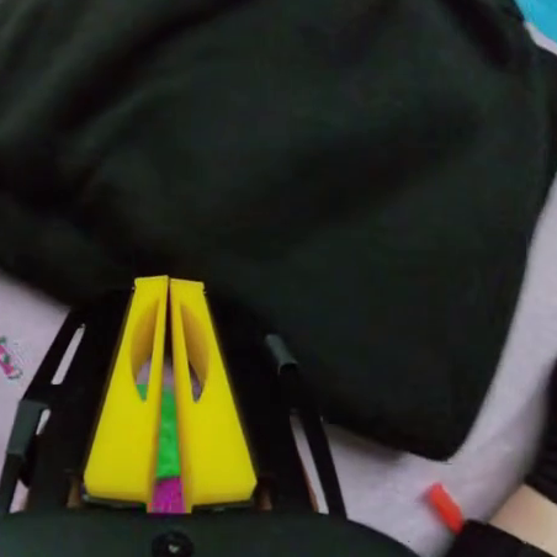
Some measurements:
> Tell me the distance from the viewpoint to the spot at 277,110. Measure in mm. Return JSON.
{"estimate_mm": 176}
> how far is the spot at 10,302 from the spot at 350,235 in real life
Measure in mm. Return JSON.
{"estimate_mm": 265}
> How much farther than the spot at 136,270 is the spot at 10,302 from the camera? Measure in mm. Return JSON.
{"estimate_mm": 43}
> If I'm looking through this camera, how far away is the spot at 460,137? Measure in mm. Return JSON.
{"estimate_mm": 187}
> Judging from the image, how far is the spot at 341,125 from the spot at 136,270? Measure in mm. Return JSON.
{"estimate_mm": 140}
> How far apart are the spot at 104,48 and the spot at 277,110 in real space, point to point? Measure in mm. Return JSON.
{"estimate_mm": 114}
